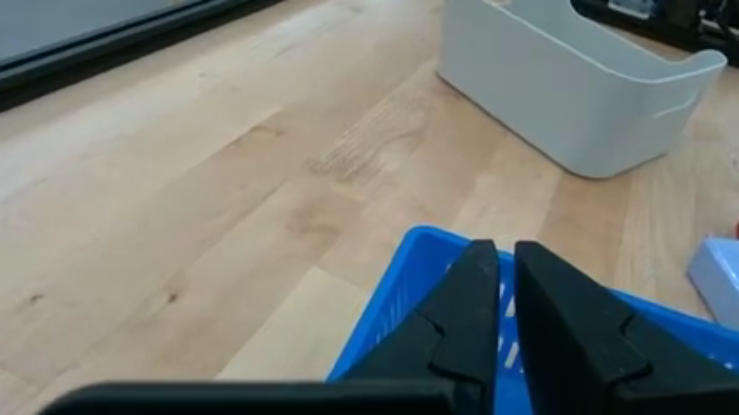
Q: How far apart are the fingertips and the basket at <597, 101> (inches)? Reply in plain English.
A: Right now, the basket at <597, 101> is 11.0 inches from the gripper tips.
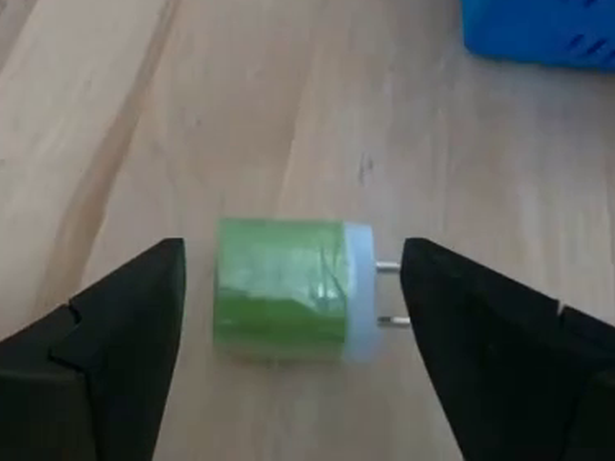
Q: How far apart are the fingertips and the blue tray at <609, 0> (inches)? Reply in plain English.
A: Right now, the blue tray at <609, 0> is 4.3 inches from the gripper tips.
